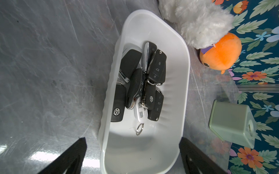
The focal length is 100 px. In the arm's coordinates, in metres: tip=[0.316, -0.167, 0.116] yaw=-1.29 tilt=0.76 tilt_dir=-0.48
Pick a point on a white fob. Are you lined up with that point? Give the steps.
White fob: at (140, 113)
Where the gripper would land, going straight down: (104, 119)
Gap right in the image ≈ 0.071 m
Gap up in the image ≈ 0.005 m
Image right, in the arm's axes = (cos(yaw), sin(yaw)) = (cos(-1.29), sin(-1.29)) = (0.277, -0.961)
Image up, in the arm's axes = (-sin(yaw), cos(yaw)) = (0.961, 0.277)
Move = gap right · image right + gap up · image up = 0.071 · (0.277, -0.961) + 0.005 · (0.961, 0.277) = (0.024, -0.067) m
New position = tip + move = (0.316, -0.167) + (0.024, -0.067) = (0.340, -0.234) m
Length of the move = √(0.024² + (-0.067)²) = 0.071 m
Lined up (within 0.02 m)? 0.071 ≥ 0.02, so no
